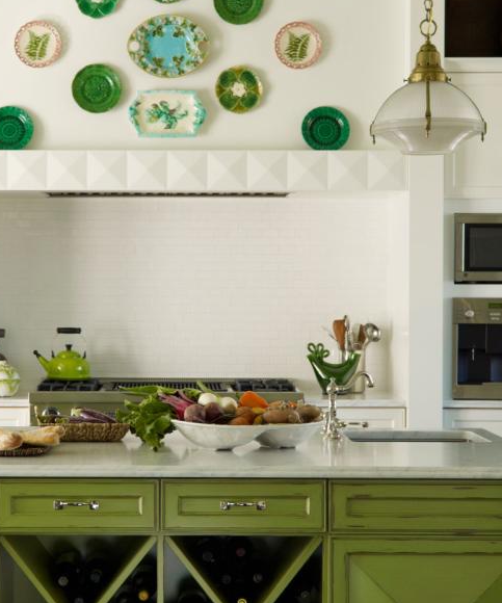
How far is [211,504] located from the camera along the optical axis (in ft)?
11.5

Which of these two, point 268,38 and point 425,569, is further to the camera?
point 268,38

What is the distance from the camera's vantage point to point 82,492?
347 centimetres

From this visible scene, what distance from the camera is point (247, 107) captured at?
224 inches

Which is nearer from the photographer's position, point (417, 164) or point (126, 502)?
point (126, 502)

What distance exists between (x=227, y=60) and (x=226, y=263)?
3.59 feet

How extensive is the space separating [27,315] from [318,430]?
8.78 feet

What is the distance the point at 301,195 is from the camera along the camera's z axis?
20.1 ft

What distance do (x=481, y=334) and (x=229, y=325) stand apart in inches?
51.8

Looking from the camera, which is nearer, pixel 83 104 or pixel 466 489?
pixel 466 489

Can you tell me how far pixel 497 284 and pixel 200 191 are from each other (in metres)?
1.46

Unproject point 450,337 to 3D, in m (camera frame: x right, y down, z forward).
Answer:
(0.93, 0.17, 5.68)

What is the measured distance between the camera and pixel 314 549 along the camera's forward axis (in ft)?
11.7

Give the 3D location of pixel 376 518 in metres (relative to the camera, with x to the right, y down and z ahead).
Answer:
(0.36, 0.62, 3.53)

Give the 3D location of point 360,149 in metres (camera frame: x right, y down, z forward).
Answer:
(0.52, -0.73, 5.73)

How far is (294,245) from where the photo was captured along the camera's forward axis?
20.5ft

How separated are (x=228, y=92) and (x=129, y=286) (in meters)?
1.18

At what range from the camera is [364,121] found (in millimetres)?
5743

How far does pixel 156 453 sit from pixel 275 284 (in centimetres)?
263

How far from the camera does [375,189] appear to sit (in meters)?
5.68

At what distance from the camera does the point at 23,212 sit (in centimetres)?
616
